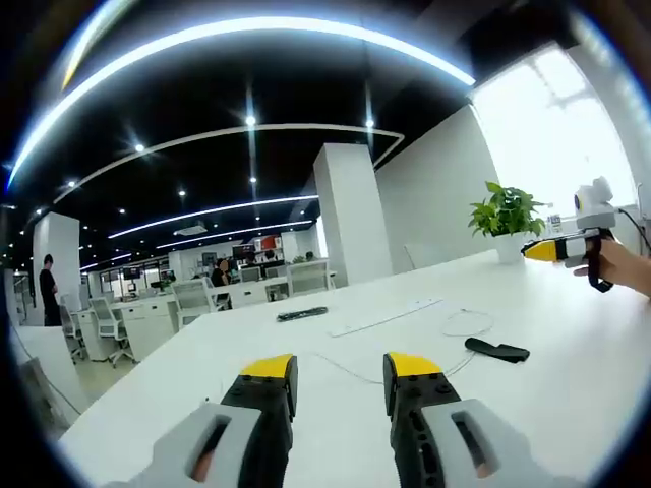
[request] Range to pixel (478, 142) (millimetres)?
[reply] approx. 1818mm
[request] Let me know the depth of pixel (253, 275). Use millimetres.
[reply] approx. 3885mm
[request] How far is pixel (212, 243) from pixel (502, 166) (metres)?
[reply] approx. 6.161m
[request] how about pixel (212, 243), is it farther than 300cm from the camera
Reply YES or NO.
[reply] YES
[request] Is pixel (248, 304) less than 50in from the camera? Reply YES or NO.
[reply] NO
